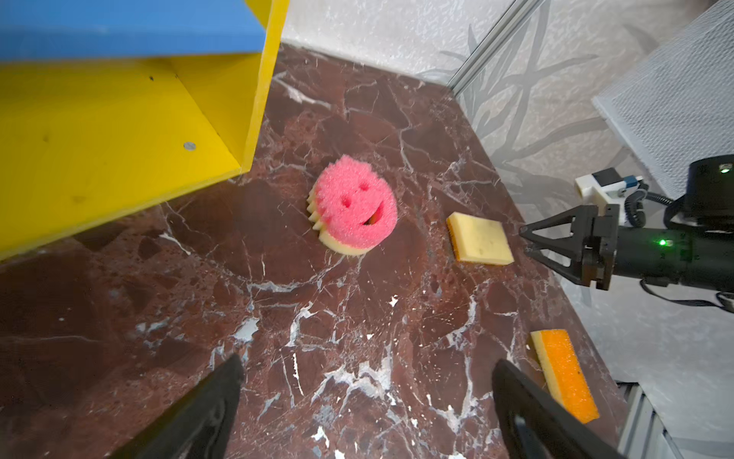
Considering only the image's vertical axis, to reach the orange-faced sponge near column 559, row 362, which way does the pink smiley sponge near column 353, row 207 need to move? Down.
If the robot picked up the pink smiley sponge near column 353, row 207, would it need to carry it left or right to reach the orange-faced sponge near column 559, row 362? Right.
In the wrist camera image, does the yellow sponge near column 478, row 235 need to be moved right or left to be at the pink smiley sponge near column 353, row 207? Left.
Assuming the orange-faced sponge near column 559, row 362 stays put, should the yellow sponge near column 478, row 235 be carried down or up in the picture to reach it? Down.
